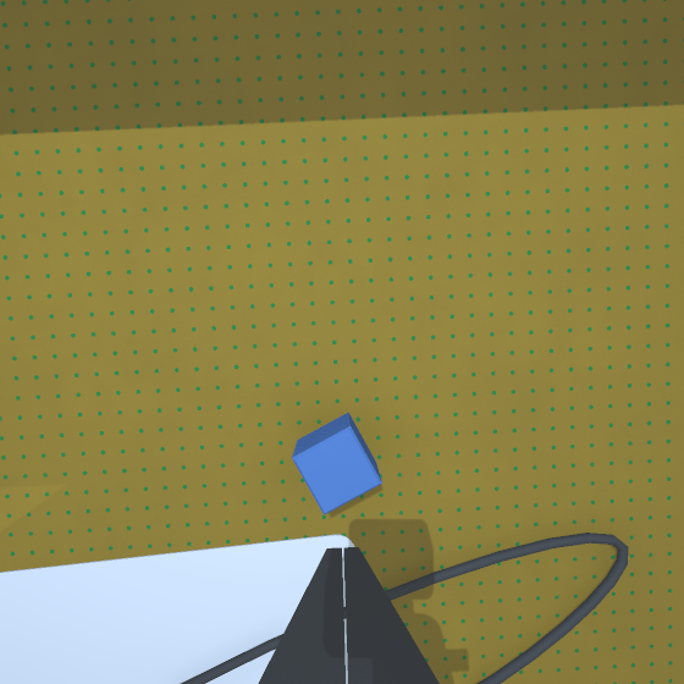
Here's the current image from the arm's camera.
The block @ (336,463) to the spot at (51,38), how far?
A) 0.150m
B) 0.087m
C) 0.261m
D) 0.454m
C

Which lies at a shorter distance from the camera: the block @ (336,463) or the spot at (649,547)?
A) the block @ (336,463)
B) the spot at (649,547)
A

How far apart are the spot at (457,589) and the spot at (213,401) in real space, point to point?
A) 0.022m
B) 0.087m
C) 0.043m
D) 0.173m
D

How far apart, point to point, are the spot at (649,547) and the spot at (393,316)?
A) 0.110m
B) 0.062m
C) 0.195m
C

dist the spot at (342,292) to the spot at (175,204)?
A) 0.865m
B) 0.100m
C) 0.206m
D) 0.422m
B

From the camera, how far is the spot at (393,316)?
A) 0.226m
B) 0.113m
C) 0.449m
A

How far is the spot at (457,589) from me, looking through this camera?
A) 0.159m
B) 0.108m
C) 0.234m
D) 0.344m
C

